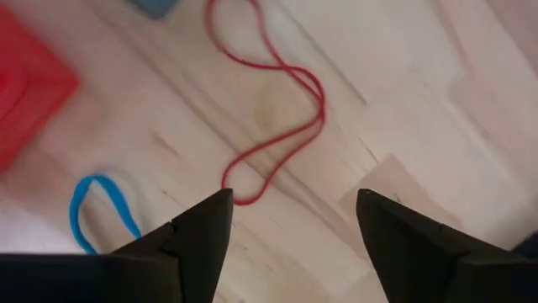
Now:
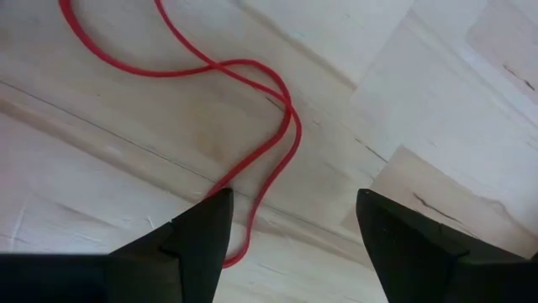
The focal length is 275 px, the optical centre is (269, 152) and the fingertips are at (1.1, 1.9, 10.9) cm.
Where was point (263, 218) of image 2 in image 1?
[280, 177]
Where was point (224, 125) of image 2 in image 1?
[276, 107]
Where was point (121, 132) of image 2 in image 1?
[211, 94]
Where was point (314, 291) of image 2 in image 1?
[304, 251]
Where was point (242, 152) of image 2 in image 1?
[282, 129]
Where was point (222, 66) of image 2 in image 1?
[288, 68]
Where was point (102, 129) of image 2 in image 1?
[200, 89]
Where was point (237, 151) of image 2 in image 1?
[279, 127]
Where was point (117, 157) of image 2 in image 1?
[202, 110]
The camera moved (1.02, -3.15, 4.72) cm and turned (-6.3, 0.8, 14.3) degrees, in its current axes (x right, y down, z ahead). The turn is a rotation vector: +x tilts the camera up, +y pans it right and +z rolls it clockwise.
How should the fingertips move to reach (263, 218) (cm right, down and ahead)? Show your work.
Same point in image 1: (280, 177)
Lens distortion: small
Corrected for the turn = (280, 177) rotated by (6.3, -0.8, -14.3) degrees = (278, 144)
Parallax in y = 144 - 218 = -74 px
Pixels from centre = 144 - 152 = -8 px
Depth = (focal length × move down - pixels from centre × move ahead) / parallax = (275 × (-3.15) - (-8) × 4.72) / (-74) = (-866.25 - (-37.76)) / (-74) = -828.49 / (-74) = 11.2 cm
Right of the camera = (x - centre x) × depth / focal length = (263 - 269) × 11.2 / 275 = -0.2 cm
Down from the camera = (y - centre y) × depth / focal length = (218 - 152) × 11.2 / 275 = 2.7 cm
From the fingertips = (right, down, depth) - fingertips = (-0.2, 2.7, 11.2) - (1.1, 1.9, 10.9) = (-1.3, 0.8, 0.3) cm
Would closing now pinch that exact spot? yes
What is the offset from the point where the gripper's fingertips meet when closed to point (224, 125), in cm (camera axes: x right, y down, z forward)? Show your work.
Same point in image 1: (276, 107)
Lens distortion: small
Corrected for the turn = (276, 107) rotated by (6.3, -0.8, -14.3) degrees = (257, 76)
Parallax in y = 76 - 125 = -49 px
Pixels from centre = 76 - 152 = -76 px
Depth = (focal length × move down - pixels from centre × move ahead) / parallax = (275 × (-3.15) - (-76) × 4.72) / (-49) = (-866.25 - (-358.72)) / (-49) = -507.53 / (-49) = 10.4 cm
Right of the camera = (x - centre x) × depth / focal length = (224 - 269) × 10.4 / 275 = -1.7 cm
Down from the camera = (y - centre y) × depth / focal length = (125 - 152) × 10.4 / 275 = -1.0 cm
From the fingertips = (right, down, depth) - fingertips = (-1.7, -1.0, 10.4) - (1.1, 1.9, 10.9) = (-2.8, -2.9, -0.5) cm
Would closing now pinch that exact spot? no
